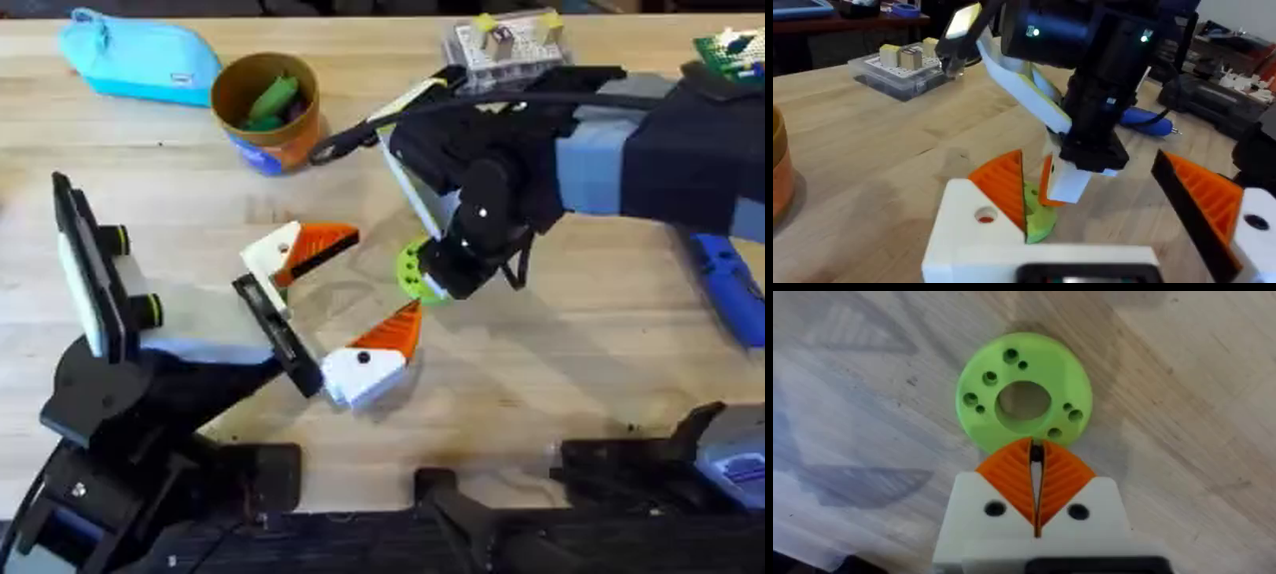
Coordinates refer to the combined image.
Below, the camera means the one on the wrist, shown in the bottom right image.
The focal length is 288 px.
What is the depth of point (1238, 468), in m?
0.236
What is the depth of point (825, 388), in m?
0.200
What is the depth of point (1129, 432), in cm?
21.8
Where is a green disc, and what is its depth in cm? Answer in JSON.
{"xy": [985, 393], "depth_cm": 19.4}
